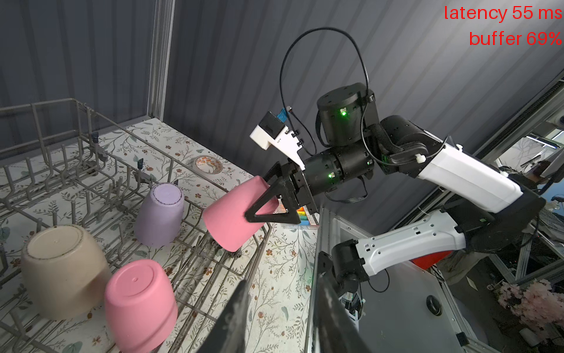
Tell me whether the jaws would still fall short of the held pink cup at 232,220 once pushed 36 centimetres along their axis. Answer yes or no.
No.
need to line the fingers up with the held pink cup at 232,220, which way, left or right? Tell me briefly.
left
